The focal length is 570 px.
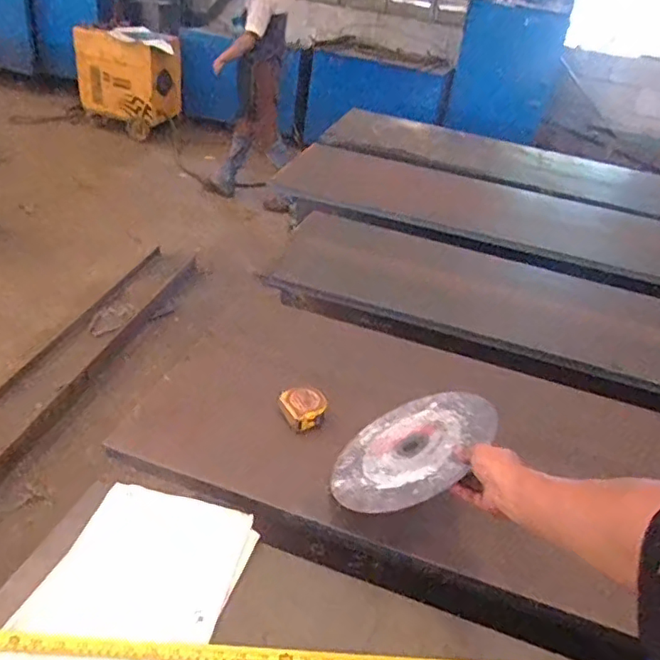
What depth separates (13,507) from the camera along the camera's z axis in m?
1.621

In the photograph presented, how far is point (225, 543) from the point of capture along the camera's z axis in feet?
2.474

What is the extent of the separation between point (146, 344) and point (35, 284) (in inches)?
29.29

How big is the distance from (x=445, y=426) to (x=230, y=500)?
32.6cm

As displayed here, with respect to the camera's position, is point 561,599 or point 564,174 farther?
point 564,174

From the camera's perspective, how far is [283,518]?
0.793 metres

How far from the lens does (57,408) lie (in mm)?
1892

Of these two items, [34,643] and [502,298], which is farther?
[502,298]

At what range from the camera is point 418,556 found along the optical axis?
778mm

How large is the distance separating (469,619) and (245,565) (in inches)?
11.65

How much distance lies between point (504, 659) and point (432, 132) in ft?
6.904

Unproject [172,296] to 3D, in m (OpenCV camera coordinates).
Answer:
(-0.646, -0.139, 2.324)

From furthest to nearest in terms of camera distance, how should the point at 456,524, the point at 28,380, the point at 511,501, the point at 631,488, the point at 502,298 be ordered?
the point at 28,380 > the point at 502,298 > the point at 456,524 > the point at 511,501 > the point at 631,488

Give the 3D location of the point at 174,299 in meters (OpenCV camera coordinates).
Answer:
(-0.639, -0.124, 2.333)

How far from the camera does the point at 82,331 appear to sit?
2256 mm

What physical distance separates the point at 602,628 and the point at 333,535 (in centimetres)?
36.1

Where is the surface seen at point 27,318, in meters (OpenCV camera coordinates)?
(-1.245, -0.048, 2.332)

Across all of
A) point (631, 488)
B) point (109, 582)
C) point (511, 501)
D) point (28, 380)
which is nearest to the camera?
point (631, 488)

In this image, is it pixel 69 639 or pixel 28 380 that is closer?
pixel 69 639

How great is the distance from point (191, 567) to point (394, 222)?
4.098ft

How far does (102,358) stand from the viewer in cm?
208.6

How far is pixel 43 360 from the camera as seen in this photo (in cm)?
214.3

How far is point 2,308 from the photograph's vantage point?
7.695 feet
